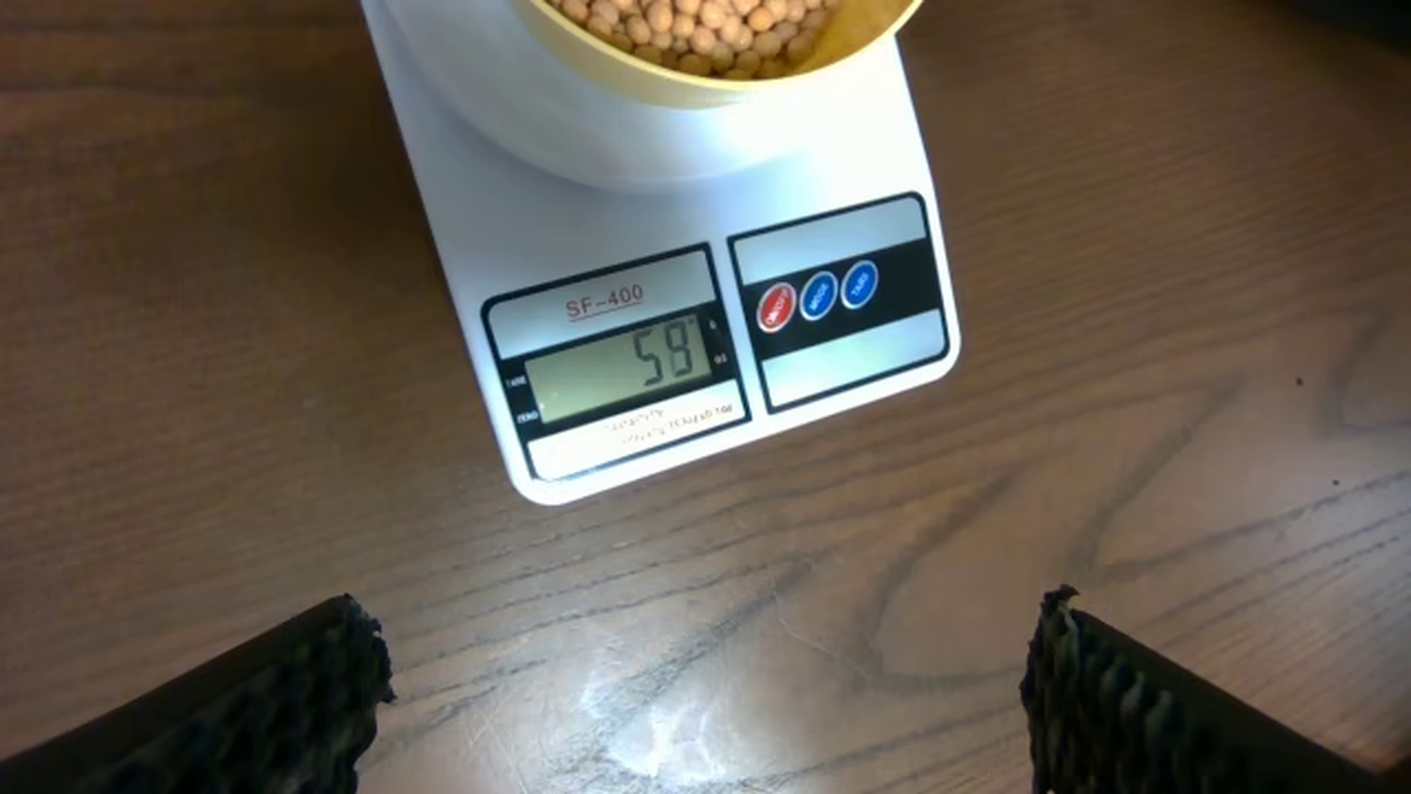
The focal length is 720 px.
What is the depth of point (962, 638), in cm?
25.9
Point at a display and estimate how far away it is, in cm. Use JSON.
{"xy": [600, 373], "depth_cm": 20.6}
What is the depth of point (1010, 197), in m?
0.263
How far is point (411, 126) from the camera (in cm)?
18.8
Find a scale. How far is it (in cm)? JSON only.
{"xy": [693, 252], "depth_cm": 20.9}
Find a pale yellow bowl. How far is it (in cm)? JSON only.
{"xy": [629, 69], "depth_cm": 14.3}
